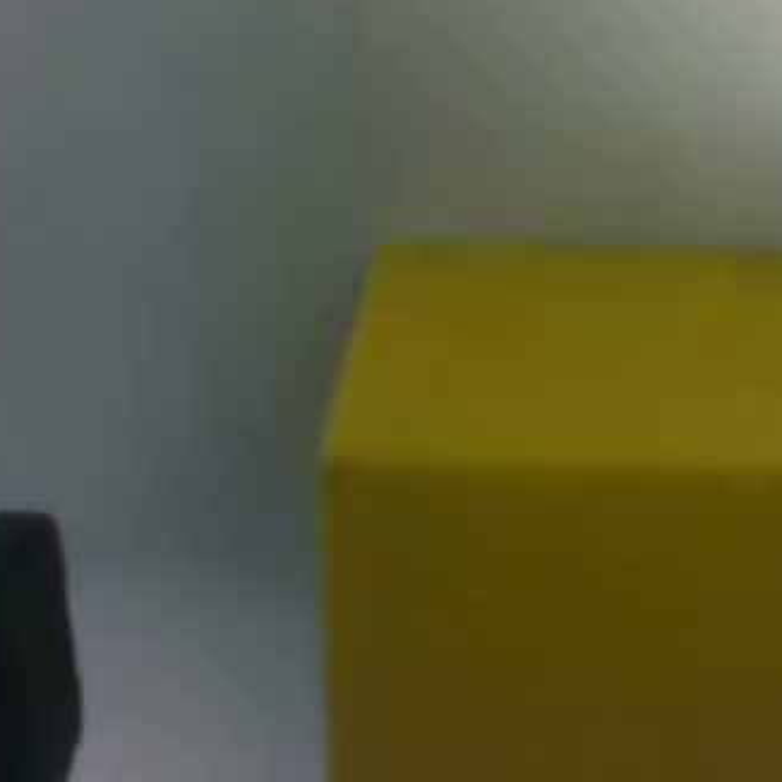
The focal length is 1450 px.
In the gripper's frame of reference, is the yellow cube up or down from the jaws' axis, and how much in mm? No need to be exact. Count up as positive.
21
